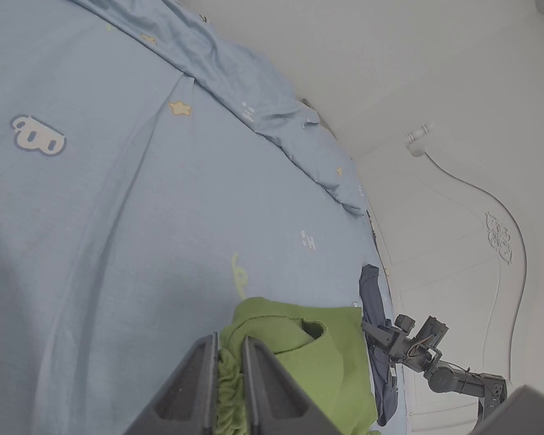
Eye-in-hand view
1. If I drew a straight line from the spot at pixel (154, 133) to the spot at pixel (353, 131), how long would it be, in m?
1.641 m
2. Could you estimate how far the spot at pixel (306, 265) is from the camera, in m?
0.348 m
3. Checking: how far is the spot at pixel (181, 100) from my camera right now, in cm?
27.1 cm
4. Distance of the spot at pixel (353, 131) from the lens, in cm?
155.0 cm
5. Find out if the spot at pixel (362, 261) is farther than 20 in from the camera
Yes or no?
yes
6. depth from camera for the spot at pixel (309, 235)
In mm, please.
407 mm
